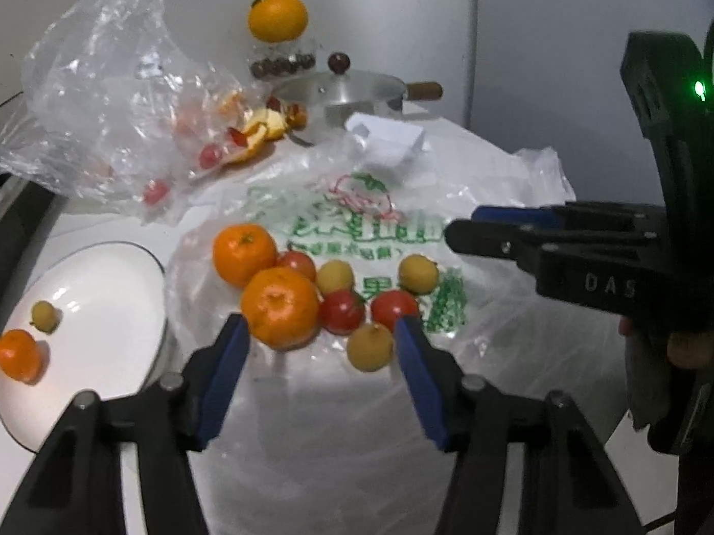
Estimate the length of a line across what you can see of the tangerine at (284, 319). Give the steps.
Physical size ~ 4.6 cm
Edge pixels: (270, 268), (293, 349)
Size in pixels = sqrt((293 - 270)**2 + (349 - 268)**2) = 84 px
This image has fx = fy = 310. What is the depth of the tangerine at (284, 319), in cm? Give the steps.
Distance from the camera = focal length * physical size / size in pixels = 310 * 4.6 / 84 = 17.0 cm
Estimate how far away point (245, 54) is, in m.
0.51
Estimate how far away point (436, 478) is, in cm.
11.0
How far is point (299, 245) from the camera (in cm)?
24.2
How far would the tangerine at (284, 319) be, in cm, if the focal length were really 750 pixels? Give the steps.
Distance from the camera = focal length * physical size / size in pixels = 750 * 4.6 / 84 = 41.1 cm
